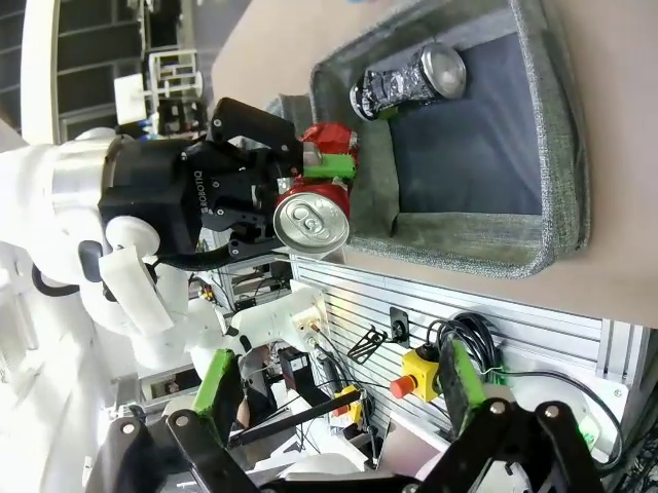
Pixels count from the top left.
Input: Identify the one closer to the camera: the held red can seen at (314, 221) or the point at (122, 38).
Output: the held red can seen at (314, 221)
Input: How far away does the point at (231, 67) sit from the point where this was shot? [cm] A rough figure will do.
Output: 91 centimeters
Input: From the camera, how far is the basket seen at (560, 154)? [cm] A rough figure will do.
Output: 22 centimeters
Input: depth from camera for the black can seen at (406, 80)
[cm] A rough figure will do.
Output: 32 centimeters
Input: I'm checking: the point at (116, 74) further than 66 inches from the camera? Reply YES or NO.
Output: YES
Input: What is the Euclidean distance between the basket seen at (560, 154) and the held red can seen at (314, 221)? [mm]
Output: 182 millimeters
